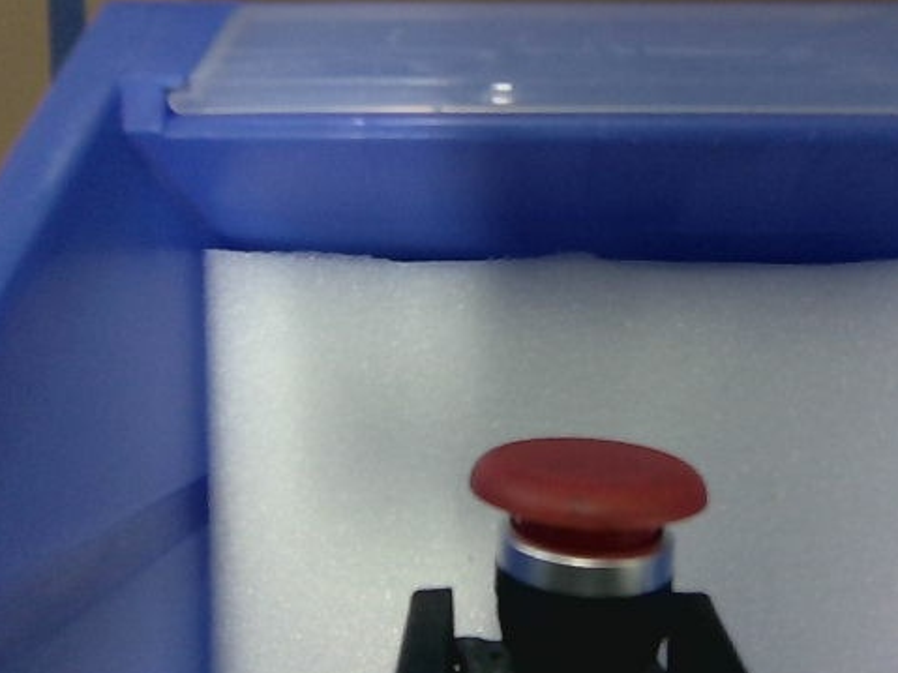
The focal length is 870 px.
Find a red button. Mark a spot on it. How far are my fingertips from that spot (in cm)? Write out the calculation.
Where the fingertips would meet: at (573, 641), depth ~ 16.0 cm
Red button: at (582, 495), depth ~ 12.7 cm
Forward = object depth - fingertip depth = 12.7 - 16.0 = -3.3 cm
Right of the fingertips ~ -0.1 cm
Down from the fingertips ~ -3.3 cm
Distance = sqrt(forward**2 + right**2 + down**2) = sqrt((-3.3)**2 + (-0.1)**2 + (-3.3)**2) = 4.7 cm
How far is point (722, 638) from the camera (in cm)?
13.8
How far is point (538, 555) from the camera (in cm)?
12.8
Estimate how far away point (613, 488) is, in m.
0.128
